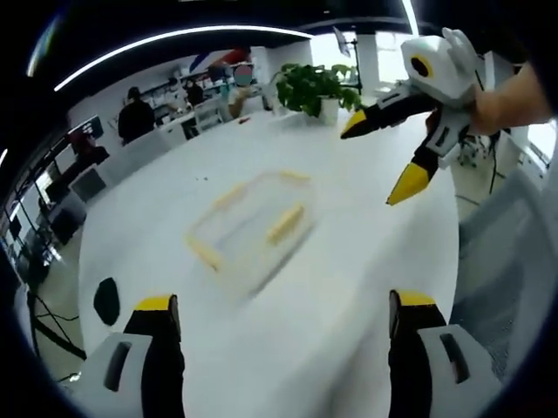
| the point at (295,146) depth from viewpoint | 55.1 cm |
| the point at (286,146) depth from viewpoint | 56.0 cm |
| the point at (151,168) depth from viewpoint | 68.0 cm |
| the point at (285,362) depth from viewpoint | 14.4 cm |
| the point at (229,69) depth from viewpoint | 317.4 cm |
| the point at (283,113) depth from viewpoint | 93.7 cm |
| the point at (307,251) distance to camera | 25.6 cm |
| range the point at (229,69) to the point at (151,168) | 393.8 cm |
